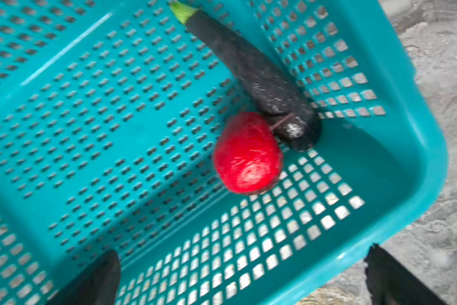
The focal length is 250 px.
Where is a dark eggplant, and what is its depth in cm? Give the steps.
Pixel: (270, 88)
Edges: (202, 10), (314, 144)
Apparent span = √((314 − 202)² + (144 − 10)²) = 175 px
Actual span ≈ 14.0 cm
Distance = focal length × actual span ÷ apparent span = 250 × 14.0 ÷ 175 = 20.0 cm
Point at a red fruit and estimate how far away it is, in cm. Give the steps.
Pixel: (248, 153)
Edges: (228, 119), (263, 190)
Apparent span = √((263 − 228)² + (190 − 119)²) = 79 px
Actual span ≈ 5.8 cm
Distance = focal length × actual span ÷ apparent span = 250 × 5.8 ÷ 79 = 18.4 cm
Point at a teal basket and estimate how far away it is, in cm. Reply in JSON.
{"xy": [66, 104], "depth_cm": 23.0}
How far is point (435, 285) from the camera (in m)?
0.26
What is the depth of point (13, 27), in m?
0.18
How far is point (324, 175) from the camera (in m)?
0.19
